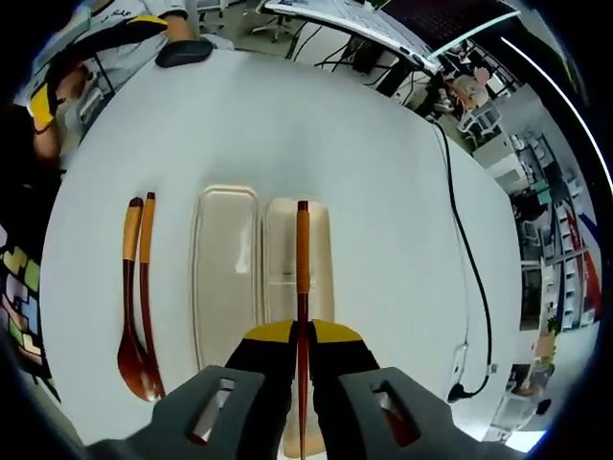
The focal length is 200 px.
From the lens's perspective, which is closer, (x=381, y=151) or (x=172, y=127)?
(x=172, y=127)

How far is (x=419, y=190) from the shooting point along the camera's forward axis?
0.819ft

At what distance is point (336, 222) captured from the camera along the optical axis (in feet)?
0.63

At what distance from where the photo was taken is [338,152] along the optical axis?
0.22 metres

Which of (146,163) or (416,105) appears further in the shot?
(416,105)

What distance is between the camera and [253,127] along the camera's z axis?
193mm

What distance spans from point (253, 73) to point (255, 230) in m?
0.24

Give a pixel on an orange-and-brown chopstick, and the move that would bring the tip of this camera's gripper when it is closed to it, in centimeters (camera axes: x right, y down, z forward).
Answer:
(302, 244), offset (-1.3, -4.6, 0.6)

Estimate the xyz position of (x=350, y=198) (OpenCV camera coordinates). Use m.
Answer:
(0.048, -0.033, 0.204)

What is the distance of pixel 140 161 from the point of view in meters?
0.14

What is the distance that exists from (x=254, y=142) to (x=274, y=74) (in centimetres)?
14.8

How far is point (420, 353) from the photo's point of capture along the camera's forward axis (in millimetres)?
182

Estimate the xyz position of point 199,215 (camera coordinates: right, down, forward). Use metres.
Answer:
(-0.087, -0.013, 0.153)

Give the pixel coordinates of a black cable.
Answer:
(465, 240)

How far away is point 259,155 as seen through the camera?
0.609 feet

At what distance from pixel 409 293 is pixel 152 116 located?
363 mm

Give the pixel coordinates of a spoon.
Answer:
[129, 307]

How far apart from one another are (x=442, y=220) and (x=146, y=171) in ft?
1.25

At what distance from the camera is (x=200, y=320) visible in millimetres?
131

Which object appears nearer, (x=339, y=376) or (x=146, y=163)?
(x=339, y=376)
